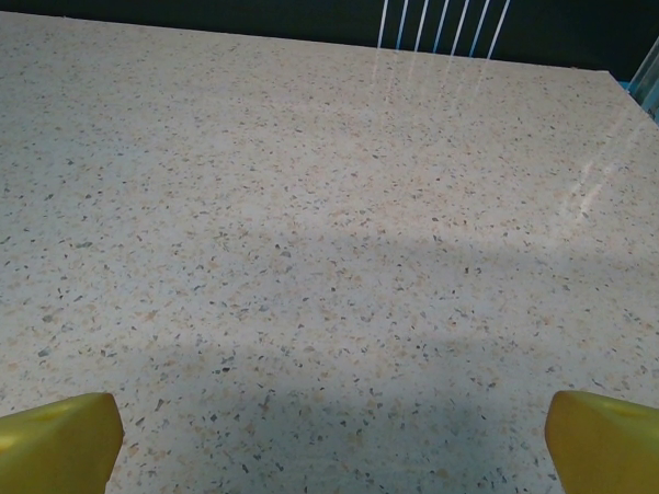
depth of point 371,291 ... 209 millimetres.
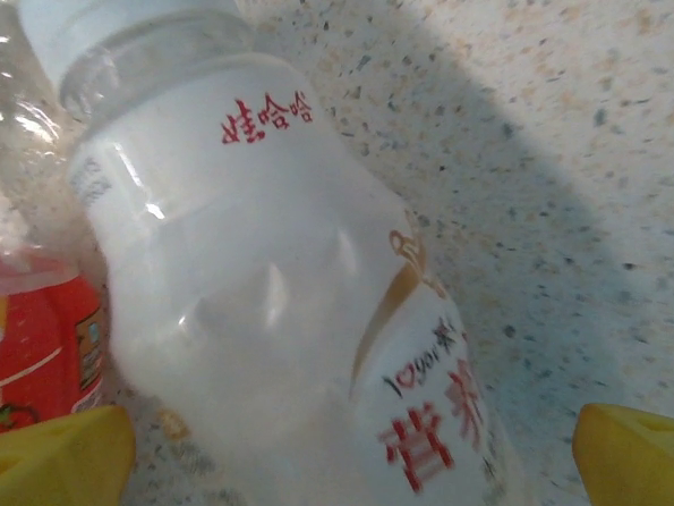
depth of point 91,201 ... 77 millimetres.
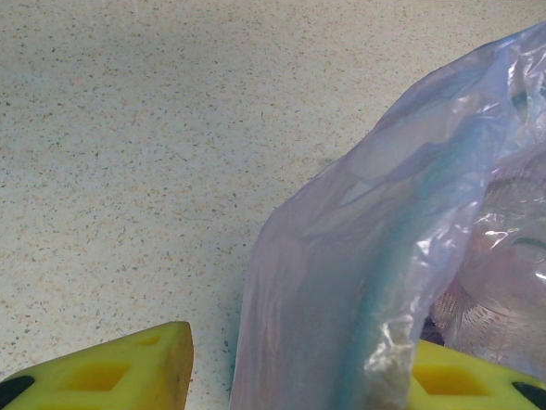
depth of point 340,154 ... 413 millimetres.
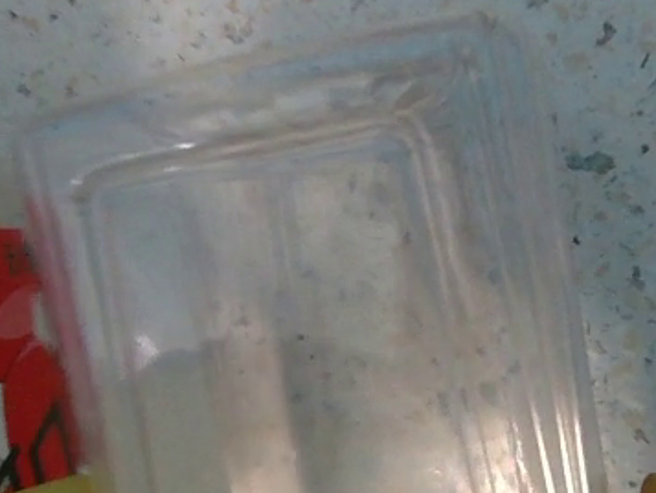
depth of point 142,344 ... 139 millimetres.
